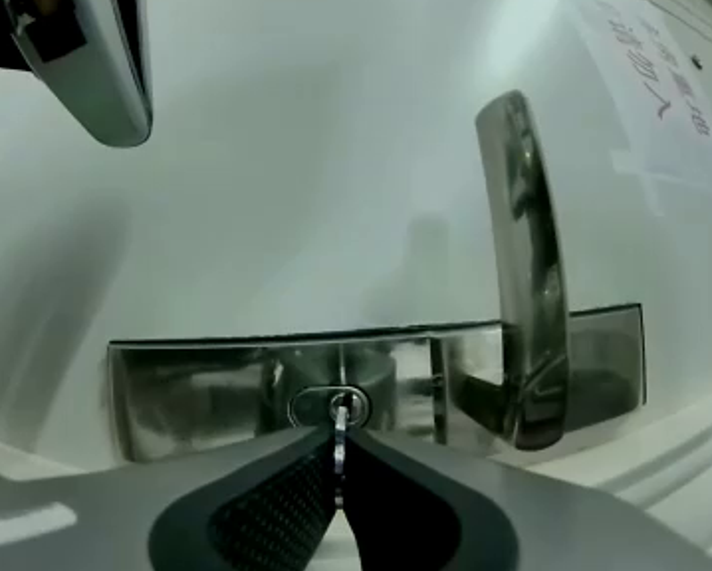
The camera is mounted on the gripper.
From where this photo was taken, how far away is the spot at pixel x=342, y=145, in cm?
Looks like 16.5 centimeters.
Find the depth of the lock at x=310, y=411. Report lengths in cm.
13.2 centimeters or so.
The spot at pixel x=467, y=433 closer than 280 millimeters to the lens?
yes
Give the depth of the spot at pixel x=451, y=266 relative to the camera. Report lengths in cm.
Around 15.8 centimeters.
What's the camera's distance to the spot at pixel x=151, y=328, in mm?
Roughly 145 millimeters.
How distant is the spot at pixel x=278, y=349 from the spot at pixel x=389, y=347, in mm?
52 millimeters or so.
